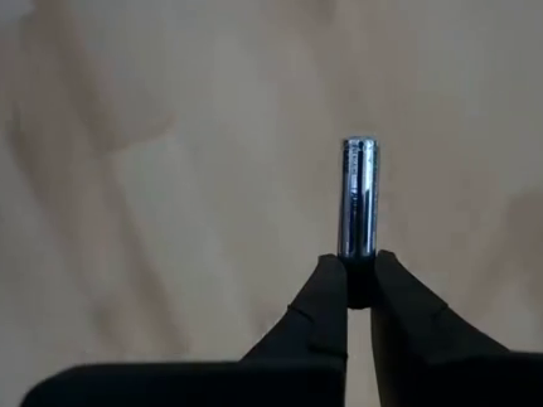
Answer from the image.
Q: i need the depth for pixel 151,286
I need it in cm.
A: 23.5
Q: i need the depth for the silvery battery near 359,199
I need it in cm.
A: 9.7
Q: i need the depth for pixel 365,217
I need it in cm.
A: 9.8
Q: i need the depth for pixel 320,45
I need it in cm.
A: 18.6
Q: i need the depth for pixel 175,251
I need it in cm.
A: 22.6
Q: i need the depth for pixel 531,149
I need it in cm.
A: 17.5
